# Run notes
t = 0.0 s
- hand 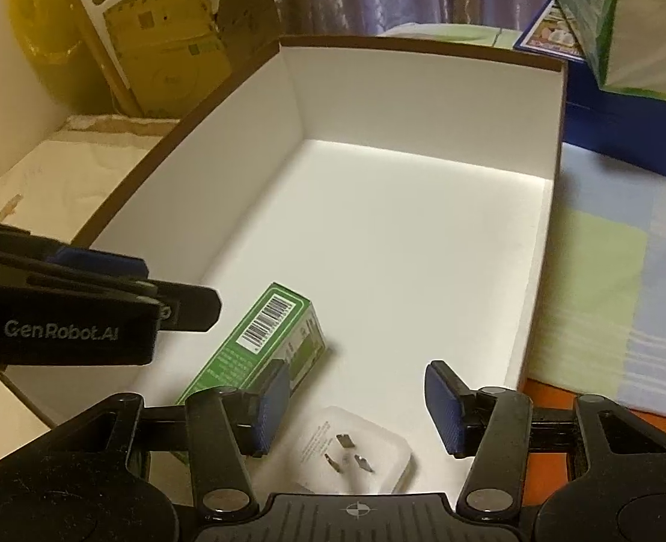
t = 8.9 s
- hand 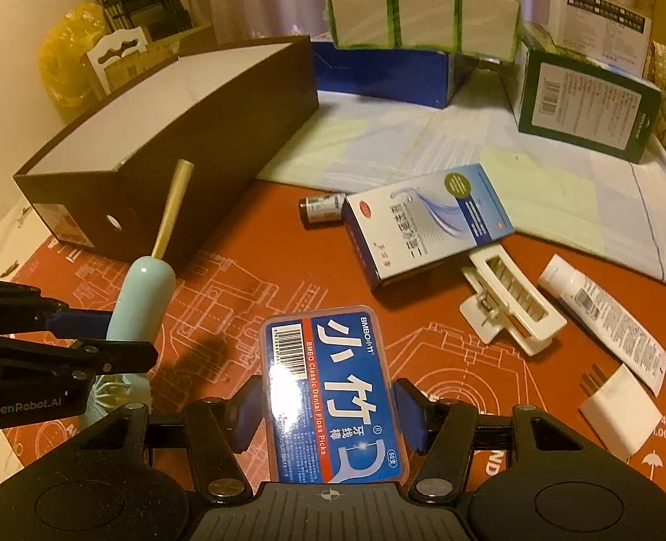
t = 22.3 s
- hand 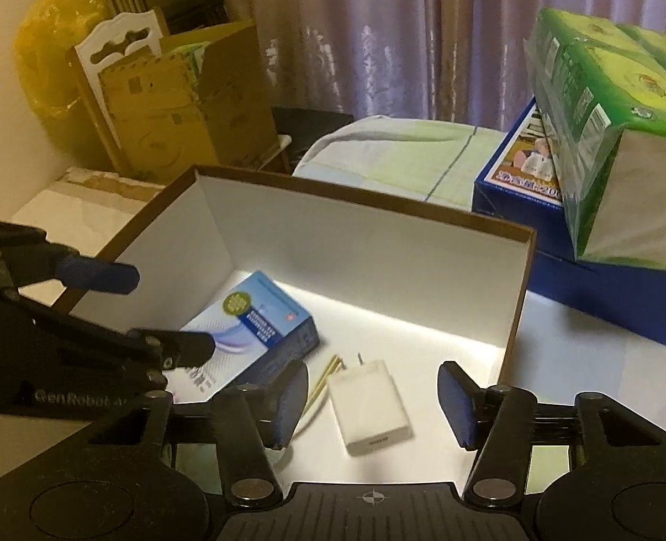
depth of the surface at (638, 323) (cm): 25.8
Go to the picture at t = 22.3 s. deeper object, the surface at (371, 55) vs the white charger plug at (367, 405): surface at (371, 55)
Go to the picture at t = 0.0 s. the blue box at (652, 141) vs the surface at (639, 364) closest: surface at (639, 364)
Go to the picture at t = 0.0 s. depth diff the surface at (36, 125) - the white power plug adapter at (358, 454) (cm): 102.1
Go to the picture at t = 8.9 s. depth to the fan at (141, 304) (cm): 18.1
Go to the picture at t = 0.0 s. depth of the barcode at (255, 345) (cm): 24.2
